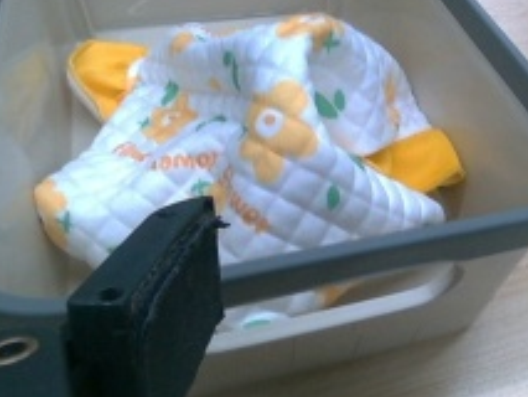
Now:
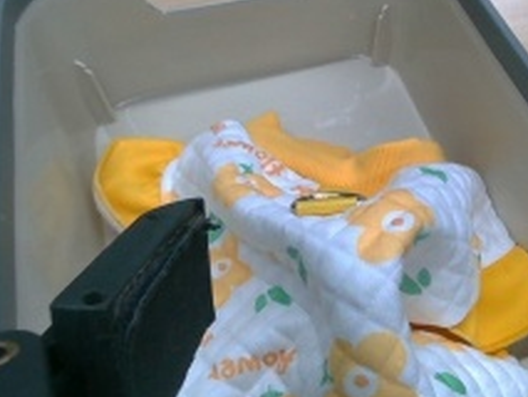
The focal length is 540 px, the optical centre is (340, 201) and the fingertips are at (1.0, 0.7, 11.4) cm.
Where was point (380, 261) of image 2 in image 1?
[292, 36]
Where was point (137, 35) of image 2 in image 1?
out of view
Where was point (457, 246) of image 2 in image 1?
[366, 71]
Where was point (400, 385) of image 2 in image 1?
[301, 123]
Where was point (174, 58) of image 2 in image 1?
out of view
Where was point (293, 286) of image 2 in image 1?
[231, 106]
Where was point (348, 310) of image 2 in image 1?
[264, 71]
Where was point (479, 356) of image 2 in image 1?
[388, 178]
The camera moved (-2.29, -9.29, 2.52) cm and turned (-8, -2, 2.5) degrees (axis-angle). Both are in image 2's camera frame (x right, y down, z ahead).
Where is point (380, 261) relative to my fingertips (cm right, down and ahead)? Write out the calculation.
In image 1: (292, 36)
Lens distortion: small
Corrected for the turn = (292, 36) rotated by (8, 2, -2.5) degrees = (300, -48)
Parallax in y = -48 - 261 = -309 px
Pixels from centre = -48 - 201 = -249 px
Depth = (focal length * move down - pixels from centre * move ahead) / parallax = (540 * (-9.29) - (-249) * 2.52) / (-309) = (-5016.6 - (-627.48)) / (-309) = -4389.12 / (-309) = 14.2 cm
Right of the camera = (x - centre x) * depth / focal length = (380 - 340) * 14.2 / 540 = 1.1 cm
Down from the camera = (y - centre y) * depth / focal length = (261 - 201) * 14.2 / 540 = 1.6 cm
From the fingertips = (right, down, depth) - fingertips = (1.1, 1.6, 14.2) - (1.0, 0.7, 11.4) = (0.1, 0.9, 2.8) cm
Would the fingertips close on that exact spot? no
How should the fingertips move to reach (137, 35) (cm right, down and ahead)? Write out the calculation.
In image 1: out of view, so can't triangulate
Estimated depth: about 26.8 cm
Right of the camera = (x - centre x) * depth / focal length = (137 - 340) * 26.8 / 540 = -10.1 cm
Down from the camera = (y - centre y) * depth / focal length = (35 - 201) * 26.8 / 540 = -8.2 cm
From the fingertips = (right, down, depth) - fingertips = (-10.1, -8.2, 26.8) - (1.0, 0.7, 11.4) = (-11.1, -8.9, 15.4) cm
Would the fingertips close on that exact spot? no
